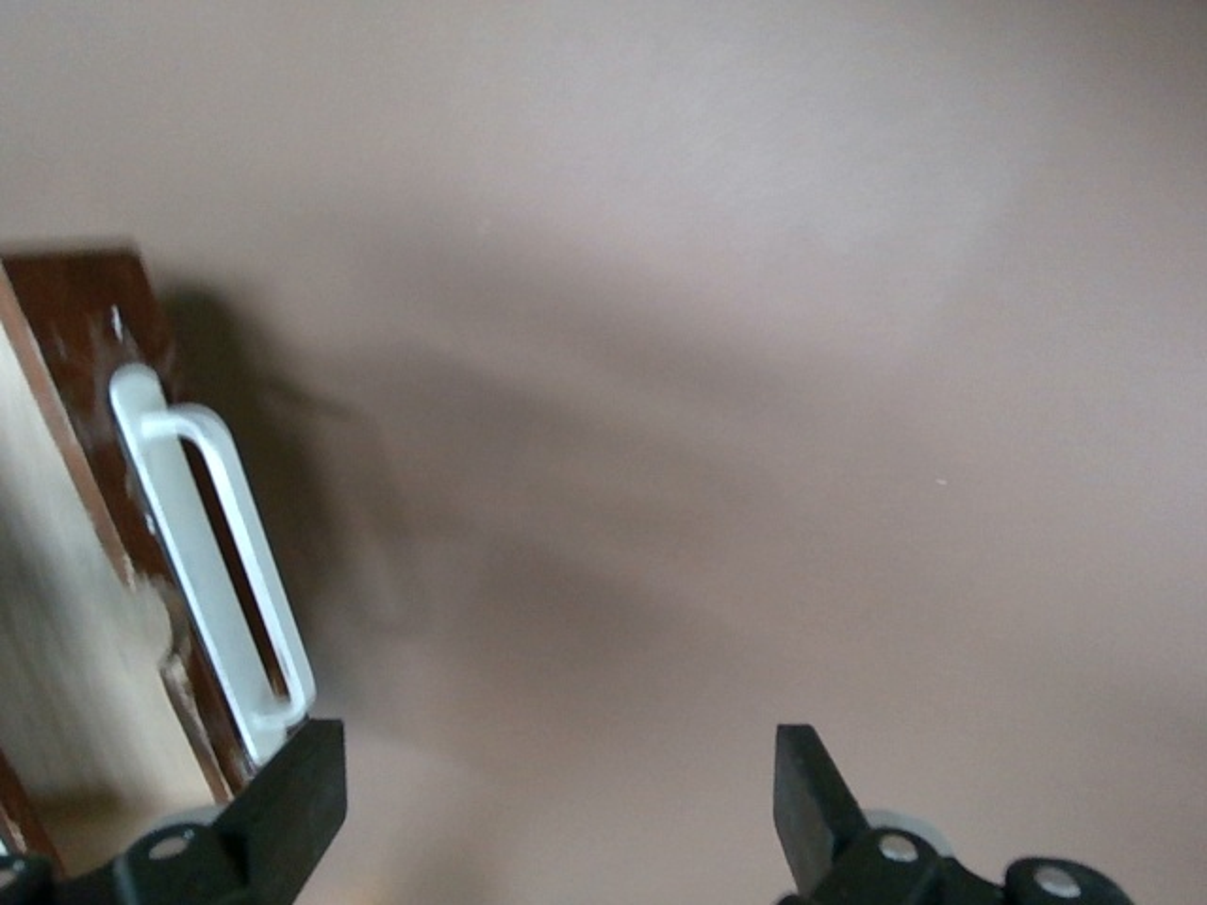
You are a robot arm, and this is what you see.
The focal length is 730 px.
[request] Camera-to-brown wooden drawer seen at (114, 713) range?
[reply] roughly 40.6 centimetres
